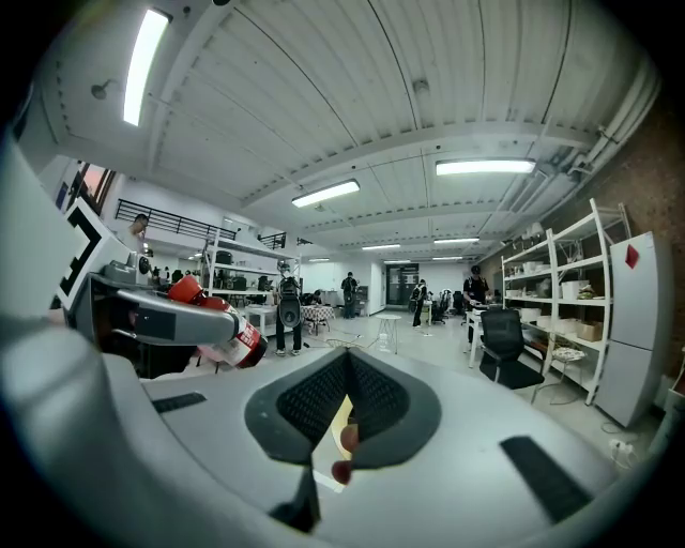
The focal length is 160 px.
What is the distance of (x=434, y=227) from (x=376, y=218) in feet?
5.773

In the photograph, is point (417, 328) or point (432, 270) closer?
point (417, 328)

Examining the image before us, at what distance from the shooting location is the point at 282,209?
142.31 inches

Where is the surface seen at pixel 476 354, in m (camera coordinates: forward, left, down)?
(2.294, -2.390, 1.586)

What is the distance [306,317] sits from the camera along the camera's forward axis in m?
3.917

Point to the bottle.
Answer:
(244, 347)

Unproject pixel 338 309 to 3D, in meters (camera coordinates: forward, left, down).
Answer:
(5.738, 0.301, 1.486)

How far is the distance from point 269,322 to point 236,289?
120.5cm

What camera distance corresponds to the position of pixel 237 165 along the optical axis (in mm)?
2015

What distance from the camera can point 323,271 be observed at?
578.1 cm

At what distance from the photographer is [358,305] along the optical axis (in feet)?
18.273

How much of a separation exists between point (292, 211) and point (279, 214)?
44.5cm

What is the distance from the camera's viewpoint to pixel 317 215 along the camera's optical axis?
3959 millimetres

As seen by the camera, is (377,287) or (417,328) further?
(377,287)

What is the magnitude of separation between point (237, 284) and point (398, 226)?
4152 millimetres

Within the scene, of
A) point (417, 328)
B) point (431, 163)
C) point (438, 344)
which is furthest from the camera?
point (417, 328)

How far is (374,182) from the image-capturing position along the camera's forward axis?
8.362ft

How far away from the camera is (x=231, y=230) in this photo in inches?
309.03
